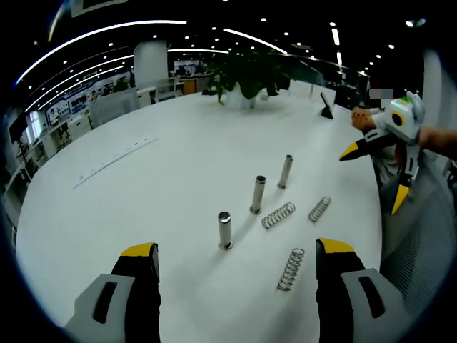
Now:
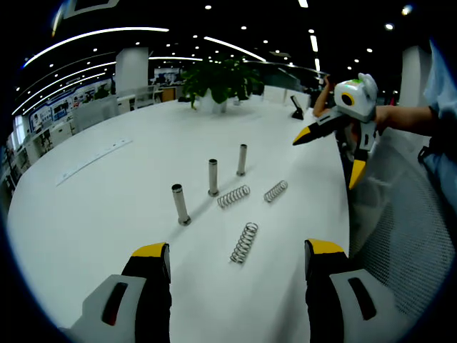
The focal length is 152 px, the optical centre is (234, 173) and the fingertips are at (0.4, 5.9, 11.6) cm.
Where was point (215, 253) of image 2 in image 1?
[261, 279]
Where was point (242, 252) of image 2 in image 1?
[289, 279]
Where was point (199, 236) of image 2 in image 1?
[243, 261]
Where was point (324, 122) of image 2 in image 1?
[372, 139]
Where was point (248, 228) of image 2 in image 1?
[295, 254]
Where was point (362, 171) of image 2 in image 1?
[405, 198]
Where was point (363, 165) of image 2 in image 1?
[407, 191]
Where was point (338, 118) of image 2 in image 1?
[384, 137]
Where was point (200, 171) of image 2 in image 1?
[232, 179]
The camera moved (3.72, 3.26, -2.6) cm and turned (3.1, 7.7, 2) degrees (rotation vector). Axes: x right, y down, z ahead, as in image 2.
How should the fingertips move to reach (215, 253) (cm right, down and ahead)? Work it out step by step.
Same point in image 1: (261, 279)
Lens distortion: too large to triangulate
Depth by eye ~ 15.5 cm
Right of the camera ~ -2.2 cm
Down from the camera ~ 9.1 cm
Offset = (right, down, depth) - fingertips = (-2.2, 9.1, 15.5) - (0.4, 5.9, 11.6) = (-2.6, 3.2, 3.9) cm
Would closing now pinch that exact spot? no
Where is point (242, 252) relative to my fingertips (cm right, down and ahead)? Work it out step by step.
Same point in image 1: (289, 279)
Lens distortion: too large to triangulate
Depth by eye ~ 15.7 cm
Right of the camera ~ 0.8 cm
Down from the camera ~ 9.1 cm
Offset = (right, down, depth) - fingertips = (0.8, 9.1, 15.7) - (0.4, 5.9, 11.6) = (0.4, 3.2, 4.1) cm
Would closing now pinch that exact spot? no
